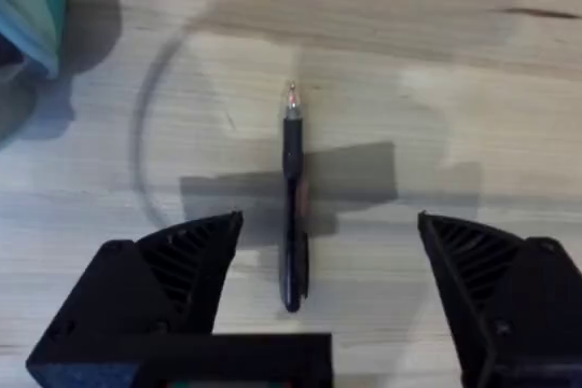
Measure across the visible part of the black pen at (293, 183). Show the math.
Physical size ≈ 14.5 cm
Edge pixels: (293, 83), (293, 312)
Size in the image = 312 - 83 = 229 px
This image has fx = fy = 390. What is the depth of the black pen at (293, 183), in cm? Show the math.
Distance = focal length × physical size / size in the image = 390 × 14.5 / 229 = 24.7 cm
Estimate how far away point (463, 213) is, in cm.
26.7
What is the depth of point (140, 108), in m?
0.21
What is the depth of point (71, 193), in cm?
22.1
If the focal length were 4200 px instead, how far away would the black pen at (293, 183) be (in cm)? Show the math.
Distance = focal length × physical size / size in the image = 4200 × 14.5 / 229 = 265.9 cm
